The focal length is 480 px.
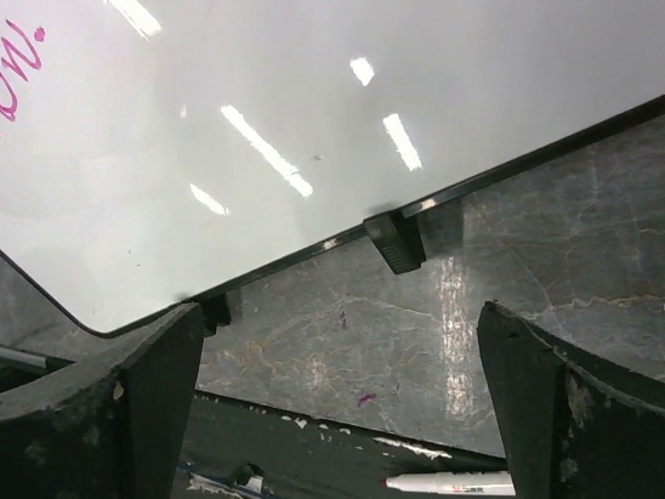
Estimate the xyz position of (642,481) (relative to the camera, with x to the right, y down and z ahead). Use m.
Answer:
(0.042, 0.032, 0.062)

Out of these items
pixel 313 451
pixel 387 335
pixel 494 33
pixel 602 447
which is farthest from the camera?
pixel 313 451

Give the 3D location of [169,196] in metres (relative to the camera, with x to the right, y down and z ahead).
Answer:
(-0.081, -0.027, 0.240)

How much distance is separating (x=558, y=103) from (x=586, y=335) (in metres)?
0.100

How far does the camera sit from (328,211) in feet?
0.693

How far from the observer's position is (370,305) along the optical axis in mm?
252

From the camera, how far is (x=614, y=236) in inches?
7.30

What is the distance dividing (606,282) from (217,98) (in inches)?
6.92

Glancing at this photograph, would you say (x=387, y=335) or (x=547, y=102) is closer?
(x=547, y=102)

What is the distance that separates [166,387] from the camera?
0.118m

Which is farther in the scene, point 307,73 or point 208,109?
point 208,109

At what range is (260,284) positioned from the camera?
0.295 metres

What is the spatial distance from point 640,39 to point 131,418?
0.166 m

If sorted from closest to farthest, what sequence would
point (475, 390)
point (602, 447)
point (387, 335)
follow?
point (602, 447) → point (475, 390) → point (387, 335)

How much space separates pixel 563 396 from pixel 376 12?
0.129 m

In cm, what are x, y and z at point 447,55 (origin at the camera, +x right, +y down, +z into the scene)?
(3.8, -6.4, 15.6)

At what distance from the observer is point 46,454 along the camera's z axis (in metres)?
0.071

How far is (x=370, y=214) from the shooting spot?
0.205 meters

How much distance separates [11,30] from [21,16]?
0.038 ft

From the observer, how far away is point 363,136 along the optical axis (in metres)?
0.184

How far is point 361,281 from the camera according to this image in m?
0.254

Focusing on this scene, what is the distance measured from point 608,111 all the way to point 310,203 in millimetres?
119
